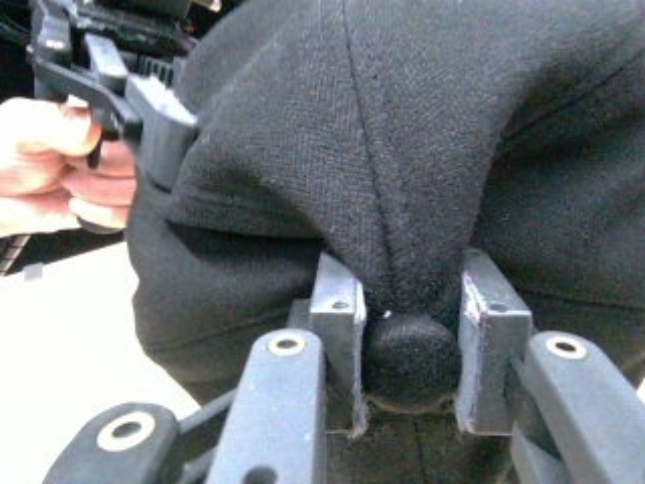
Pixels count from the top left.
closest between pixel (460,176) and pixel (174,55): pixel (460,176)
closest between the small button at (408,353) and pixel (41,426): the small button at (408,353)
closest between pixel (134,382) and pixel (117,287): pixel (134,382)
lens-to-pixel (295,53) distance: 9.0 cm
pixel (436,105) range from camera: 8.3 cm
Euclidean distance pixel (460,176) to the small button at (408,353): 3.5 cm
